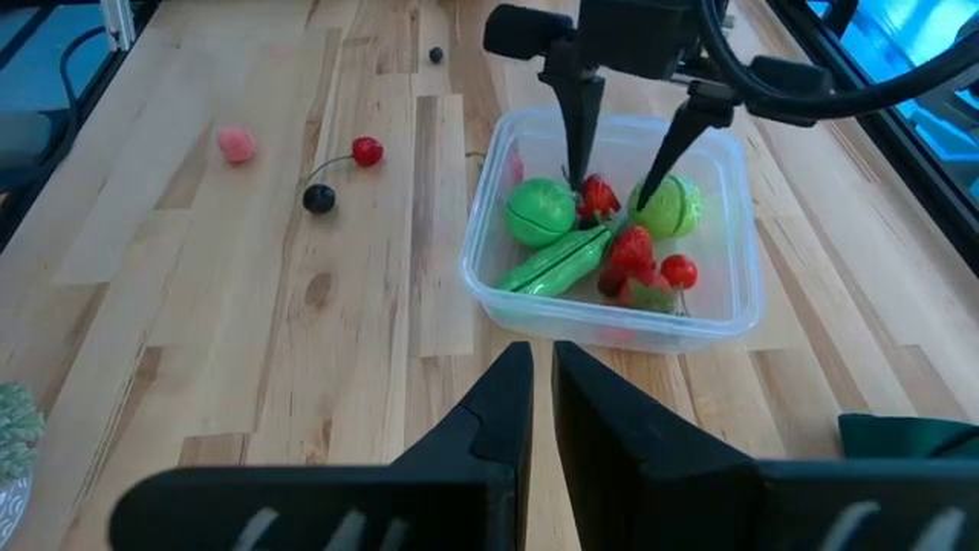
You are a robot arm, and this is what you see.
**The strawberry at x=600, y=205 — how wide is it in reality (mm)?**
32mm

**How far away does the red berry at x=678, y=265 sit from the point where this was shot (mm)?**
349mm

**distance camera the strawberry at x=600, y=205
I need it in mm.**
382mm

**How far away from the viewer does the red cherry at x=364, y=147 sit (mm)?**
427mm

